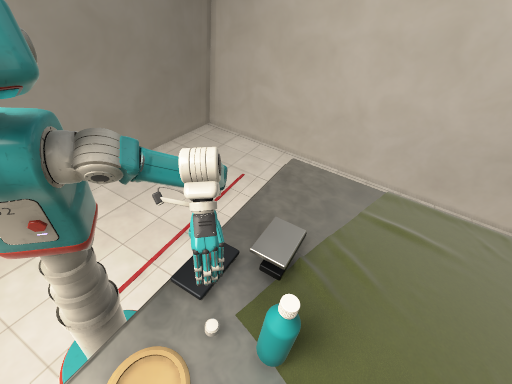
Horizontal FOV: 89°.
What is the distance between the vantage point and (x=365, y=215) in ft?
2.879

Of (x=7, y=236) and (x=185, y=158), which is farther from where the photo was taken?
(x=7, y=236)

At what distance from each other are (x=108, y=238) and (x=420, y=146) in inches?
97.74

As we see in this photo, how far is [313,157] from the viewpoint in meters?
2.744

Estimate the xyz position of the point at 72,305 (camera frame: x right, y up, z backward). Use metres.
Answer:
(-0.478, -0.296, -0.679)

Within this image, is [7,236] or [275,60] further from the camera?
[275,60]

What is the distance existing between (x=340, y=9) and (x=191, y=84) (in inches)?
59.33

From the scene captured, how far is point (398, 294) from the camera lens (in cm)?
65.0

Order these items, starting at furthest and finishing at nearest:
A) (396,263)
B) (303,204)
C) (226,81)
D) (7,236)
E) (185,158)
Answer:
(226,81)
(303,204)
(396,263)
(7,236)
(185,158)

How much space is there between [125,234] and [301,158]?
6.009 ft

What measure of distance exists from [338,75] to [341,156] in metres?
0.749

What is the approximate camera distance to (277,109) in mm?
2681

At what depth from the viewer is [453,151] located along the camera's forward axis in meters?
2.104

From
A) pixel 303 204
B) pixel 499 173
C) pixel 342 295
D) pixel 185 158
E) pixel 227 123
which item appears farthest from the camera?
pixel 227 123

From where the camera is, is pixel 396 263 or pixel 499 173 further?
pixel 499 173

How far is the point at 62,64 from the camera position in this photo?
1.619m

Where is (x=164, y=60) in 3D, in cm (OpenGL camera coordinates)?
(-79.9, 114.8, -227.3)

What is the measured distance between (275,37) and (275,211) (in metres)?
2.098

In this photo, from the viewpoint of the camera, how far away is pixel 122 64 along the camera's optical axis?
1.956m

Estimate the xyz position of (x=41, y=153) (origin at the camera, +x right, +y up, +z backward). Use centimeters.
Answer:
(-33.9, 6.1, -41.1)

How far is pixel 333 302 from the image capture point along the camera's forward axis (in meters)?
0.608

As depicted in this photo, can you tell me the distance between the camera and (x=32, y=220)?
48.2 cm

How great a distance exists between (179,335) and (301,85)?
2388mm
